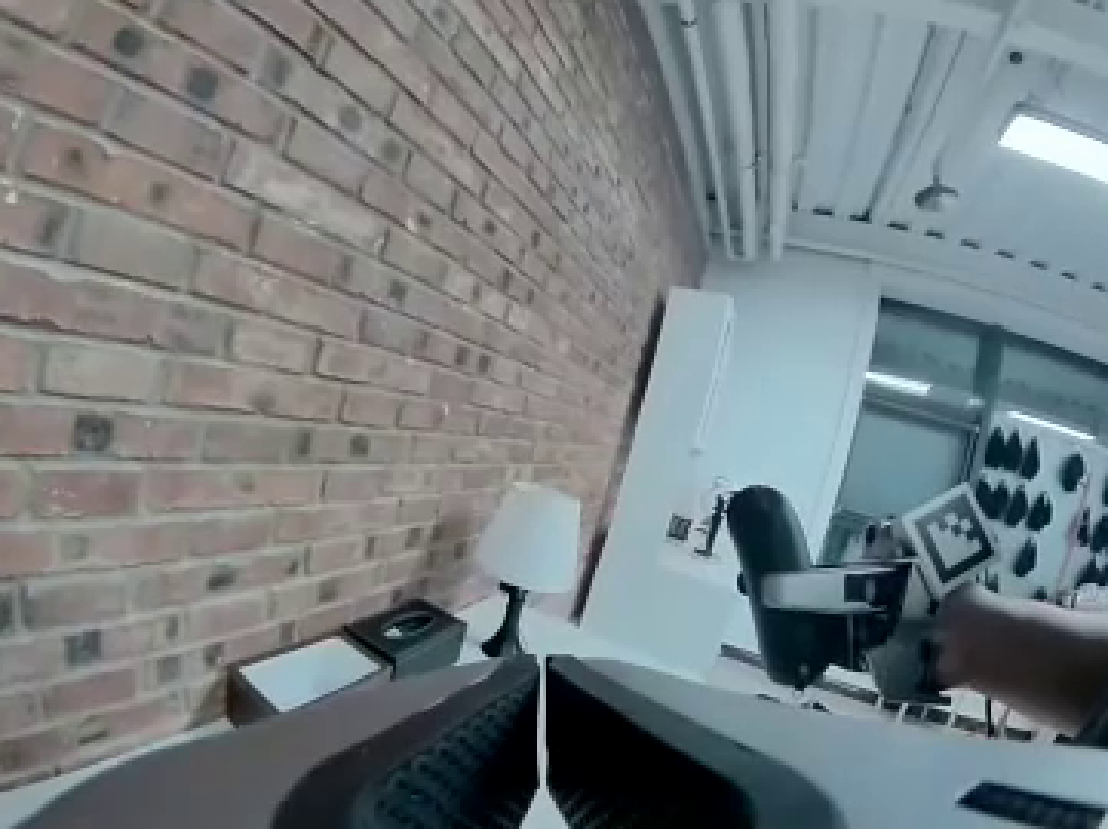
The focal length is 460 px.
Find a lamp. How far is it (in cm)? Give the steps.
Location: (529, 544)
Edge pixels: (486, 569), (575, 569)
Apparent size = 575 - 486 = 89 px
True size ≈ 17.6 cm
Depth = focal length * true size / apparent size = 460 * 17.6 / 89 = 91.0 cm
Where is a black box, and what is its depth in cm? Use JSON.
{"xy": [415, 637], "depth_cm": 74.2}
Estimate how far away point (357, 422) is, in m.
0.66
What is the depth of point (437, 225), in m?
0.70
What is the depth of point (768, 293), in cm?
282.3
